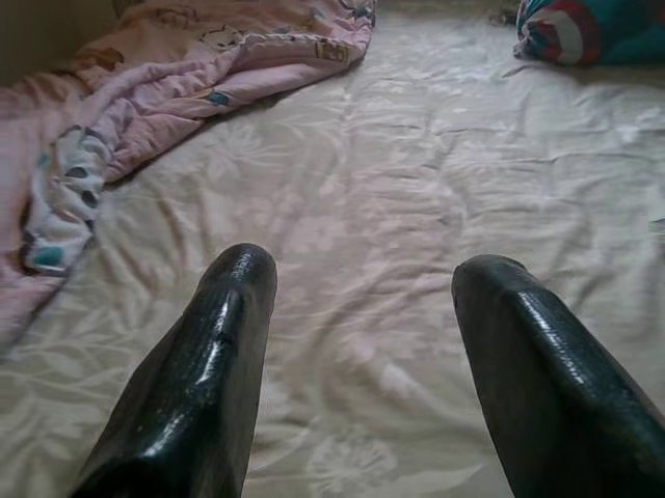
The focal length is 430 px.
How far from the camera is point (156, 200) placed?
1.730 feet

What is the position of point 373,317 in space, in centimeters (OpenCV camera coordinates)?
(3.9, 6.2, 38.4)

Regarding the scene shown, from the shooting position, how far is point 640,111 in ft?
2.286

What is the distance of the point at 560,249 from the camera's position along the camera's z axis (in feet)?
1.470

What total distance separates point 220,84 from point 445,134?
0.388m

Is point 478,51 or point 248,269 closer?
point 248,269

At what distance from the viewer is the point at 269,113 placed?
0.717m

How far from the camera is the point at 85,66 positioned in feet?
2.743

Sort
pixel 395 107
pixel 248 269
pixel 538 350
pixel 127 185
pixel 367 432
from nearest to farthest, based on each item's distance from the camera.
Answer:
1. pixel 538 350
2. pixel 248 269
3. pixel 367 432
4. pixel 127 185
5. pixel 395 107

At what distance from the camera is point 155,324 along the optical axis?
1.256ft

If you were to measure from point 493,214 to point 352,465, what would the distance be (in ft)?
1.106

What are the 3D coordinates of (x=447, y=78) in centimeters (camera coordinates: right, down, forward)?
(23.4, -34.7, 83.2)

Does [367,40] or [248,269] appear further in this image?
[367,40]

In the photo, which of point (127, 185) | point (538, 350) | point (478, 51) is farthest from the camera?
point (478, 51)

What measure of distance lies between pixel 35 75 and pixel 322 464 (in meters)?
0.935

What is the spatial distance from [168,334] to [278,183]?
0.501 m

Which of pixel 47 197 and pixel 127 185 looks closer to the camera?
pixel 47 197

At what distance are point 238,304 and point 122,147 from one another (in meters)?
0.581

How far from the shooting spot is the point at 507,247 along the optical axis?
1.490 ft

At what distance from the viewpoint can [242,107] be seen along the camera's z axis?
2.388 ft

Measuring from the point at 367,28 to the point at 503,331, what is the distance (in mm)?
1125

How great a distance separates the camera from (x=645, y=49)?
0.807 metres

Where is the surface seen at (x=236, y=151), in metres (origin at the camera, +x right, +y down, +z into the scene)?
(-0.140, -0.147, 0.622)
